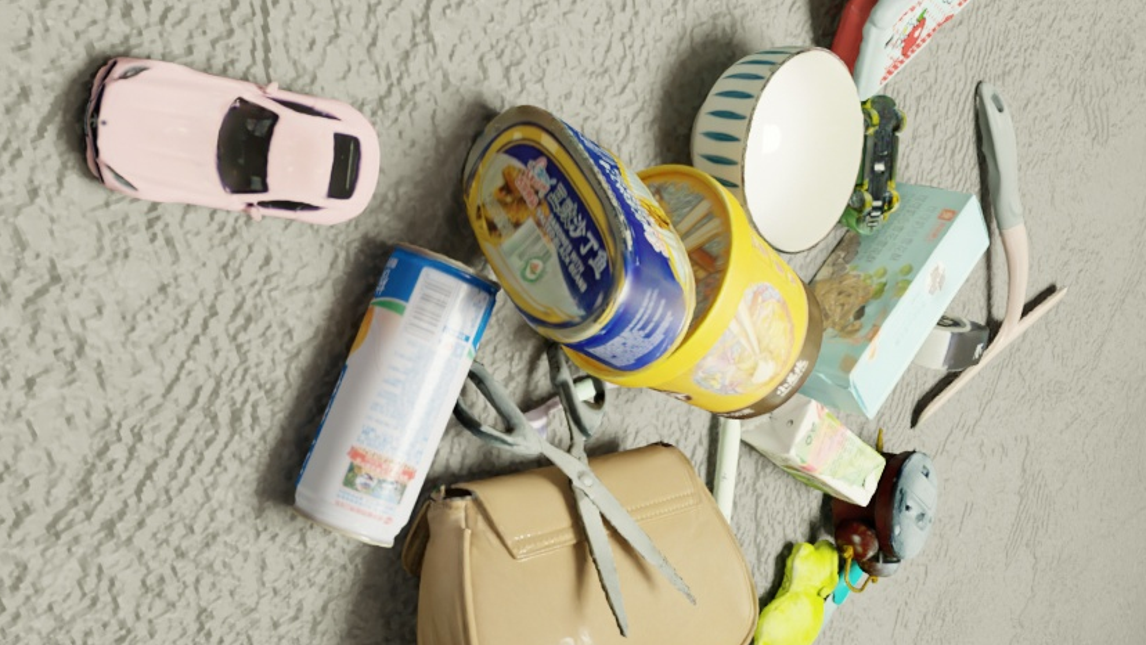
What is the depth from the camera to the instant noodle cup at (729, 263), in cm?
69.2
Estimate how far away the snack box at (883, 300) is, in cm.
87.1
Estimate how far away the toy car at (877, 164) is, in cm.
85.0
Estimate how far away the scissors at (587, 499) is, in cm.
65.6
